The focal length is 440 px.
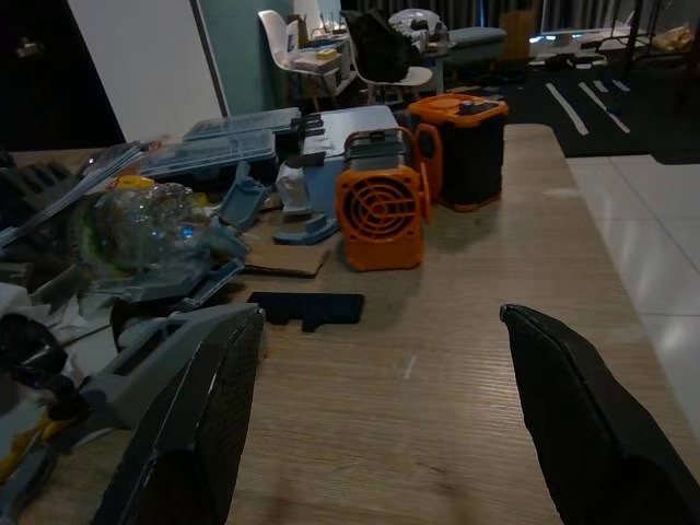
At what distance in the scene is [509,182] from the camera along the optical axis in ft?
1.46

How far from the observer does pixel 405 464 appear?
7.88 inches

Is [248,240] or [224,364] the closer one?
[224,364]

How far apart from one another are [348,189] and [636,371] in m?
0.20

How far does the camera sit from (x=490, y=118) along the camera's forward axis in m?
0.39

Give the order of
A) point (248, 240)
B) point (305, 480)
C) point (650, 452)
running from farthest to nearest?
point (248, 240) > point (305, 480) > point (650, 452)

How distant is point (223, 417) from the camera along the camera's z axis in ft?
0.26

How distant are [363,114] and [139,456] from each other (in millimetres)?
534

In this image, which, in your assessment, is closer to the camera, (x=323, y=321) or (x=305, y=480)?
(x=305, y=480)

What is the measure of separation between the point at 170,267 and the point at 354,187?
148mm

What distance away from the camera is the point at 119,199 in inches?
13.45

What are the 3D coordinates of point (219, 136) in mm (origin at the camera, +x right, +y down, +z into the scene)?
(-162, -150, 550)

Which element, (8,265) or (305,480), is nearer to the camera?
(305,480)

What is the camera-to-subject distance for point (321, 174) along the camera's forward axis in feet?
1.39

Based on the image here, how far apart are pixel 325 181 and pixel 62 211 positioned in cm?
22.1

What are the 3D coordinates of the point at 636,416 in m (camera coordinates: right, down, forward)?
(0.045, 0.025, 0.069)

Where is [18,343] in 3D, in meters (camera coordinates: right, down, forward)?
(-0.159, 0.042, 0.211)

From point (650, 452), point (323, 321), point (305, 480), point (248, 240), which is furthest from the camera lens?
point (248, 240)

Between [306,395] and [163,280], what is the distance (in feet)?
0.49

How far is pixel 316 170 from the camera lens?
0.42 metres

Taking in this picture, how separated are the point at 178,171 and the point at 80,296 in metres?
0.19

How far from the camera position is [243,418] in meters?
0.09

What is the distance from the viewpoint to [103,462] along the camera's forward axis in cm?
22.1
